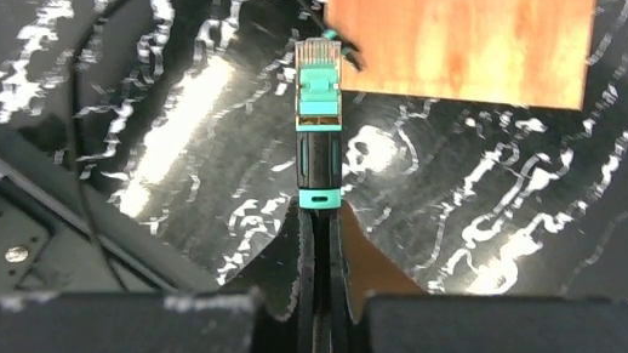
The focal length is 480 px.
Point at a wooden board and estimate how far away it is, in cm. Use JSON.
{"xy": [495, 32], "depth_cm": 39.6}
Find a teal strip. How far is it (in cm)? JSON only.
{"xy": [325, 197], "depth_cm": 12.6}
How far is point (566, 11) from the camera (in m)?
0.39
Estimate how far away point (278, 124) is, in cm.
42.6
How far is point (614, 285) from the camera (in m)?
0.43
